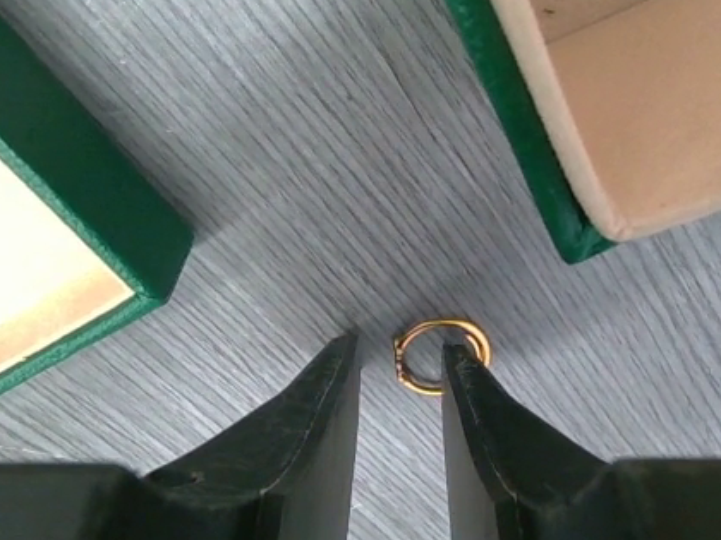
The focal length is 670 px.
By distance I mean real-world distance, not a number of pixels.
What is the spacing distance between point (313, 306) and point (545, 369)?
0.182ft

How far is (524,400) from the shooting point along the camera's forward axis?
0.158 metres

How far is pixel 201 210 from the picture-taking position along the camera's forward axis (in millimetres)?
132

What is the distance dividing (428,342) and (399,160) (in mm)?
44

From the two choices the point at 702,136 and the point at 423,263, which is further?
the point at 423,263

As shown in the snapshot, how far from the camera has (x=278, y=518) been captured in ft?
0.203

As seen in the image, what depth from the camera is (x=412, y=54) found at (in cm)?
11.5

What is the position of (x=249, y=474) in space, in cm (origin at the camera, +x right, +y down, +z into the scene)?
(-1.2, 2.3, 7.6)

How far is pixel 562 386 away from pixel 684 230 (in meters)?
0.046

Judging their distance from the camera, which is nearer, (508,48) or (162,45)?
(508,48)

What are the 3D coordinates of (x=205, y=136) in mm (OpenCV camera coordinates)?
(-28, -24, 124)

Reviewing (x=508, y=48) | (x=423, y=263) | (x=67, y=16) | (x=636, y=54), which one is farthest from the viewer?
(x=423, y=263)

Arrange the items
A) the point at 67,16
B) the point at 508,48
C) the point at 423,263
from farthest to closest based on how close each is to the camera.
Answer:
the point at 423,263 → the point at 67,16 → the point at 508,48

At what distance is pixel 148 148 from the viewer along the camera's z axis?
12.5cm

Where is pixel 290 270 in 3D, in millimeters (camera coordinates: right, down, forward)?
(-14, 0, 139)

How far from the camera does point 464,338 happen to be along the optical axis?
14.8 cm

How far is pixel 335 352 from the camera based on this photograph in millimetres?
133

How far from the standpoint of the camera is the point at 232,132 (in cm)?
12.3

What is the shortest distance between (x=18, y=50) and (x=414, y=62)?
6.5cm

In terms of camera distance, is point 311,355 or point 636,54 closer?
point 636,54

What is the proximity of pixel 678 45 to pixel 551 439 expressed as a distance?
0.055m

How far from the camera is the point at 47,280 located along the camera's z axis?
13.7 centimetres

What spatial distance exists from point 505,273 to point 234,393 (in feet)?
0.224
